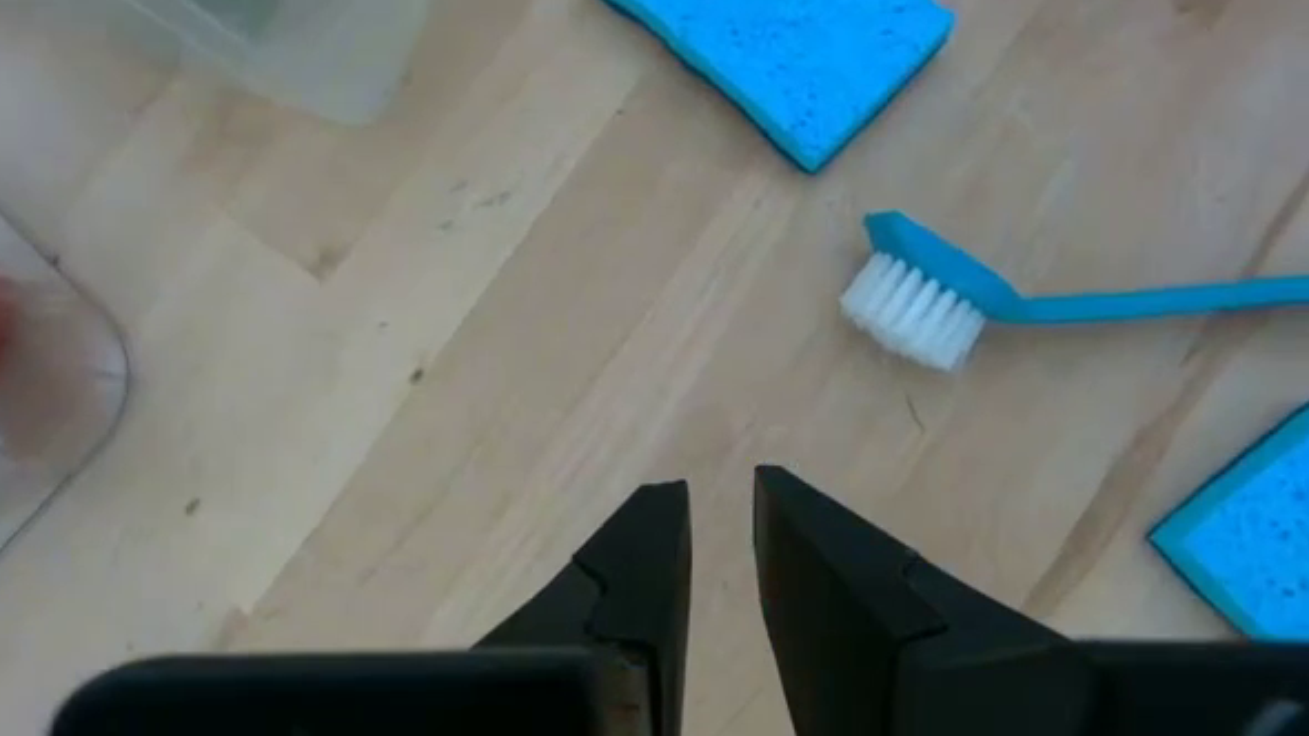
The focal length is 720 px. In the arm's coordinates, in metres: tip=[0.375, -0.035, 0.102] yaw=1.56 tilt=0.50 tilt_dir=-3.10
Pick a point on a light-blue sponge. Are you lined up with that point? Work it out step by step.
Light-blue sponge: pixel (808, 34)
Spot straight below the gripper: (690, 483)
Offset right in the picture ≈ 0.038 m
Offset up in the picture ≈ 0.134 m
Picture right, in the arm's axes = (cos(yaw), sin(yaw)) = (cos(1.56), sin(1.56)) = (0.011, 1.000)
Picture up, in the arm's axes = (-sin(yaw), cos(yaw)) = (-1.000, 0.011)
Move = offset right * picture right + offset up * picture up = 0.038 * (0.011, 1.000) + 0.134 * (-1.000, 0.011) = (-0.134, 0.039) m
New position = tip + move = (0.375, -0.035) + (-0.134, 0.039) = (0.241, 0.004) m
Distance to move = sqrt((-0.134)^2 + 0.039^2) = 0.140 m
Lined up (within 0.02 m)? 0.140 >= 0.02, so no
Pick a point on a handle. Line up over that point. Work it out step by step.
Handle: pixel (1301, 291)
Spot straight below the gripper: (690, 483)
Offset right in the picture ≈ 0.167 m
Offset up in the picture ≈ 0.052 m
Picture right, in the arm's axes = (cos(yaw), sin(yaw)) = (cos(1.56), sin(1.56)) = (0.011, 1.000)
Picture up, in the arm's axes = (-sin(yaw), cos(yaw)) = (-1.000, 0.011)
Move = offset right * picture right + offset up * picture up = 0.167 * (0.011, 1.000) + 0.052 * (-1.000, 0.011) = (-0.050, 0.168) m
New position = tip + move = (0.375, -0.035) + (-0.050, 0.168) = (0.325, 0.133) m
Distance to move = sqrt((-0.050)^2 + 0.168^2) = 0.175 m
Lined up to begin with (within 0.02 m)? 0.175 >= 0.02, so no
